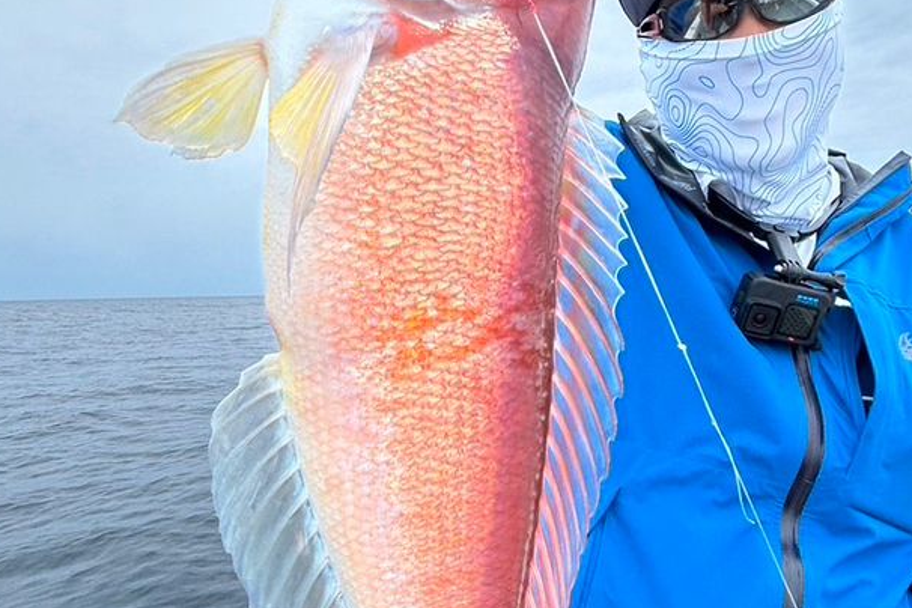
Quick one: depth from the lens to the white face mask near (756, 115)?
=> It's about 879 millimetres away.
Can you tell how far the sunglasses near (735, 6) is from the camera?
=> It's 880 millimetres away.
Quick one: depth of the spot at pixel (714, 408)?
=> It's 764 millimetres away.
